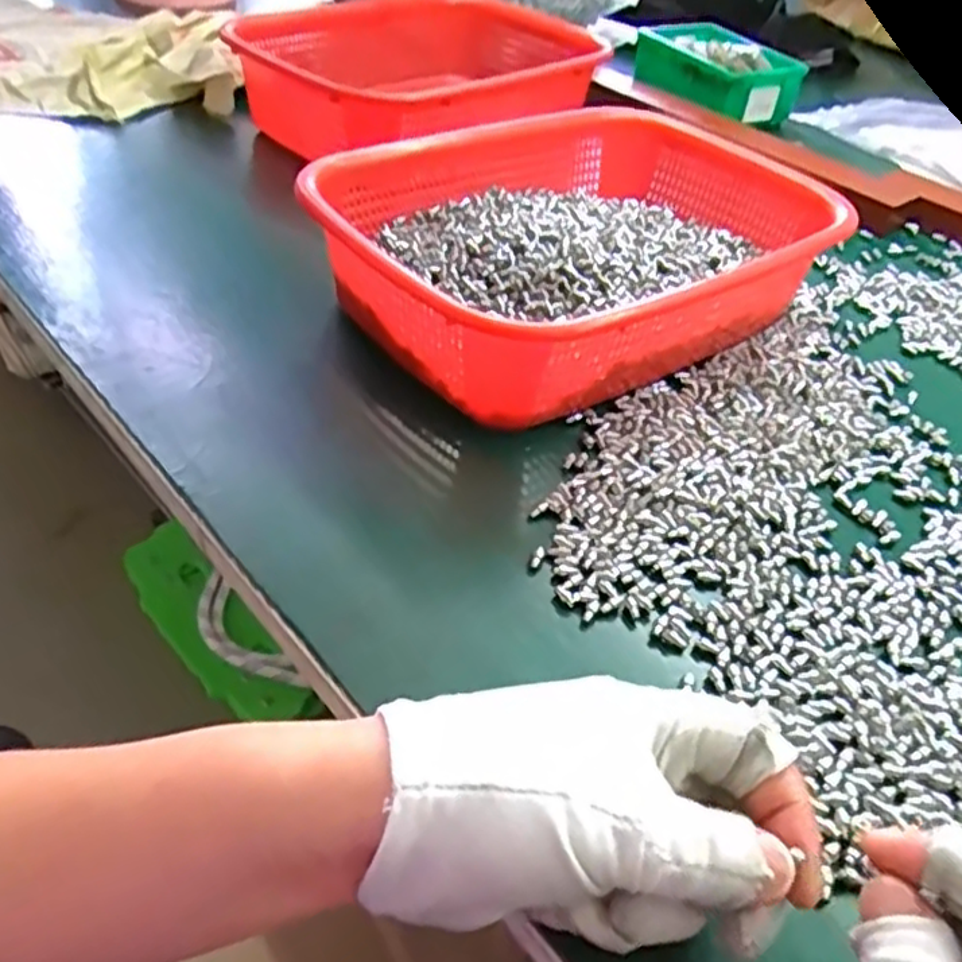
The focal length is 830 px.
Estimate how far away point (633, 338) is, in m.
0.442
